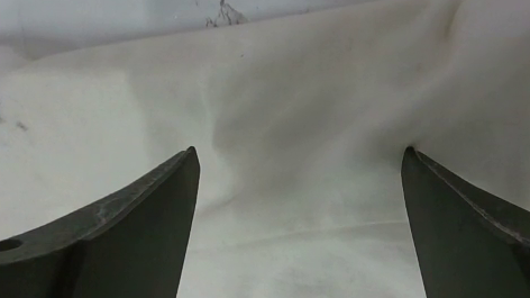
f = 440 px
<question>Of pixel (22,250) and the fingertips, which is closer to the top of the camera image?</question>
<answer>The fingertips are nearer the top of the camera image than pixel (22,250).</answer>
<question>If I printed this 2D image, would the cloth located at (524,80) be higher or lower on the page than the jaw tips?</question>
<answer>The cloth located at (524,80) is higher in the 2D image.</answer>
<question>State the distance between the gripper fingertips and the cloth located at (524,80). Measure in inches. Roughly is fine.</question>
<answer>About 3 in straight-line.</answer>
